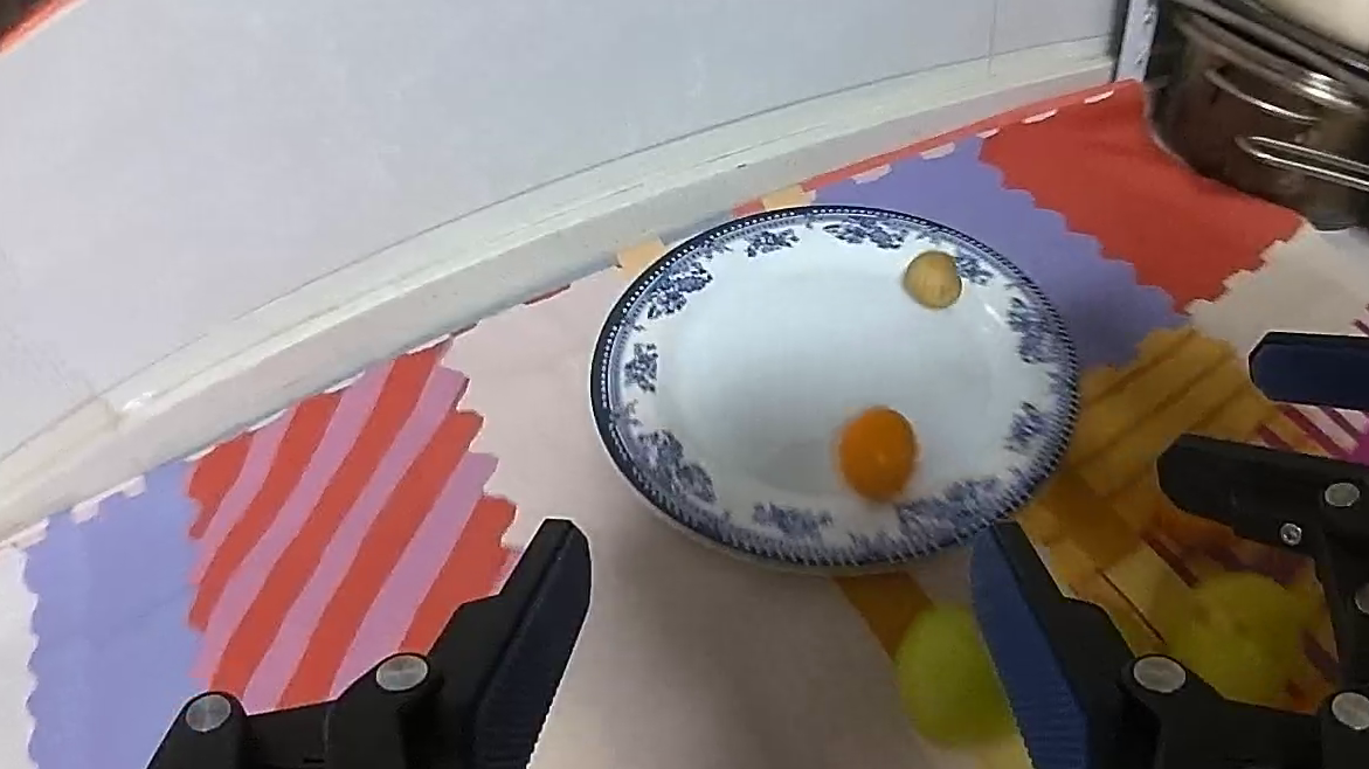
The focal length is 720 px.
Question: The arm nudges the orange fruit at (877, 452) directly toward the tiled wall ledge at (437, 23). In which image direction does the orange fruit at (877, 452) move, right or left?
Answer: left

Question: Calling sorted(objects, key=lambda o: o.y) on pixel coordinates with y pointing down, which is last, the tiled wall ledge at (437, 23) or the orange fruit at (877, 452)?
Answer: the orange fruit

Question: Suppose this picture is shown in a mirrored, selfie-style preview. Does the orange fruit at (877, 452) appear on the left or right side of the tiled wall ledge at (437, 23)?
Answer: left

